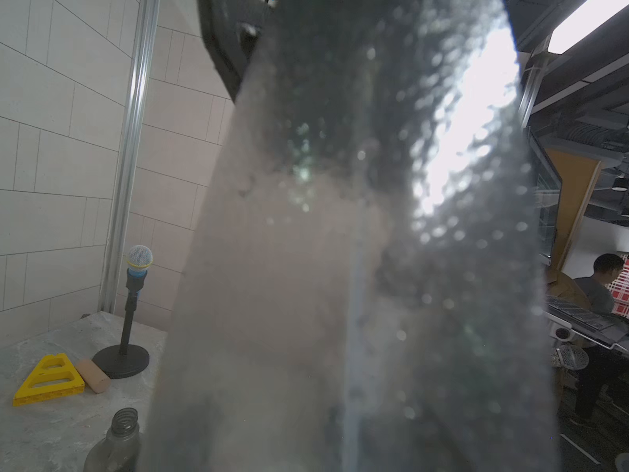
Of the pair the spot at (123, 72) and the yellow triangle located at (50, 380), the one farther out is the spot at (123, 72).
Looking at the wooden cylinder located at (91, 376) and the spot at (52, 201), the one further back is the spot at (52, 201).
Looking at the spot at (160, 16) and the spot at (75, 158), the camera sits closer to the spot at (75, 158).
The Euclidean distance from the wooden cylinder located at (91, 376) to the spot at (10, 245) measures 31.6cm.
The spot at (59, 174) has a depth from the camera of 62.1cm.
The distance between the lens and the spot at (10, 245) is 55.7cm.
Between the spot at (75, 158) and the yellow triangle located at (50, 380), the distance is 47.0cm.
